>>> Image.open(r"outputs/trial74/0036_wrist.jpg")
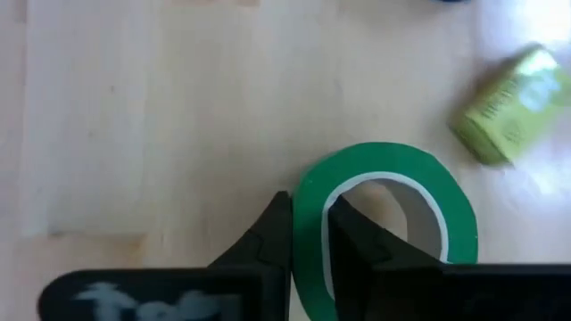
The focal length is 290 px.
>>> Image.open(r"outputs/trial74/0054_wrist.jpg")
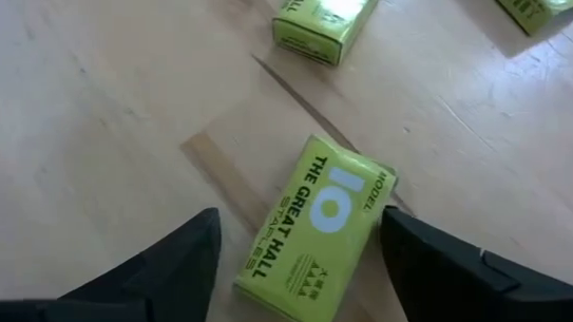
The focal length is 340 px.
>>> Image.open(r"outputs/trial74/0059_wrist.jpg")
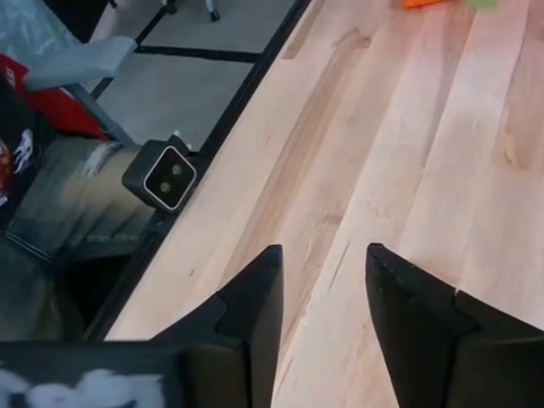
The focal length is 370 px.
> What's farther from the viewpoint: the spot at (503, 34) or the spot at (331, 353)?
spot at (503, 34)
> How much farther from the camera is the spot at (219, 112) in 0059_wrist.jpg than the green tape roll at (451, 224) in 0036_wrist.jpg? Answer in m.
1.534
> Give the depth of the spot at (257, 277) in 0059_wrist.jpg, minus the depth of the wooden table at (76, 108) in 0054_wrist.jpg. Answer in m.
-0.028
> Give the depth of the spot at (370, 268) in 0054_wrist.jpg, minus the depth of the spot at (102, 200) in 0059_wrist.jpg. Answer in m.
-0.488
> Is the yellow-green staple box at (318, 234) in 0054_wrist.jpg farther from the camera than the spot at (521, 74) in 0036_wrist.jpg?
nope
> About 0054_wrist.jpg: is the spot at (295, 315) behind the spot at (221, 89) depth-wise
nope
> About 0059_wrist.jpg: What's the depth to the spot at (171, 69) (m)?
1.912
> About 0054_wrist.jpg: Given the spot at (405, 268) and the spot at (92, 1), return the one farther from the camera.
spot at (92, 1)
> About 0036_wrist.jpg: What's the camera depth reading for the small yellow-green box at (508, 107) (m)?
0.124
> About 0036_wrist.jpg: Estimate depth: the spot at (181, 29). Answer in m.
0.118
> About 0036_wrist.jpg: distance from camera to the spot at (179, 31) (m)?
0.118
